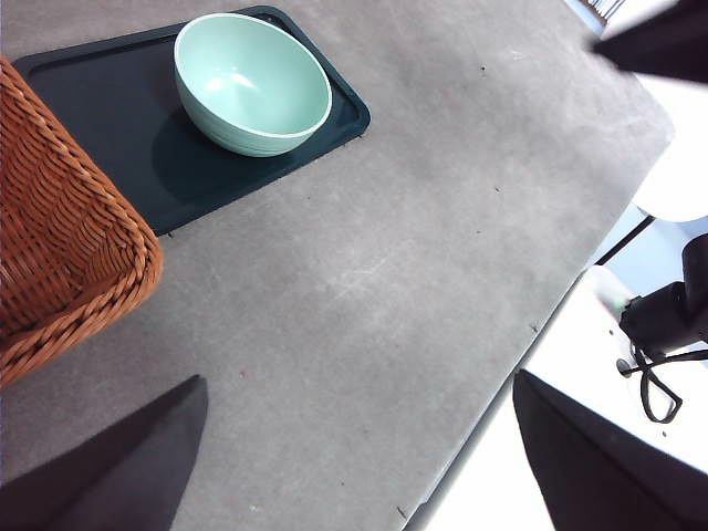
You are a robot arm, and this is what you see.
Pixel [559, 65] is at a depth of 75.6 centimeters.
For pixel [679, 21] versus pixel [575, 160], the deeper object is pixel [575, 160].
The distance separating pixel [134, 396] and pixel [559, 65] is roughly 73.1 centimeters.
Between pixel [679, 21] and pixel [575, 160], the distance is 45.9 centimeters.
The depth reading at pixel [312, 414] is 34.3 centimeters.
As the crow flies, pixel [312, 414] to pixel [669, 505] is 29.2 centimeters.
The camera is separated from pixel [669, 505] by 7.0 centimeters.
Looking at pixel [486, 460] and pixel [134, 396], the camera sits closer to pixel [134, 396].
